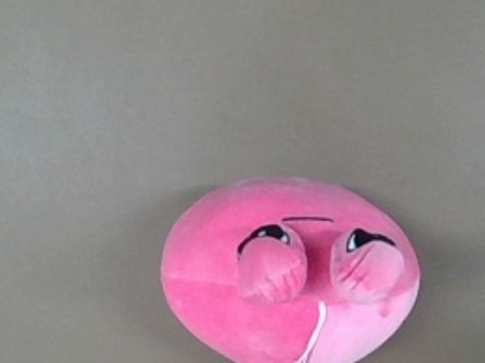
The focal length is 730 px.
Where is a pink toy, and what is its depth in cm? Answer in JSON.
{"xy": [276, 296], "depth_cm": 44.0}
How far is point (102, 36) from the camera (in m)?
0.605
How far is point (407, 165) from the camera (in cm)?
61.9
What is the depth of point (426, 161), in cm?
61.9
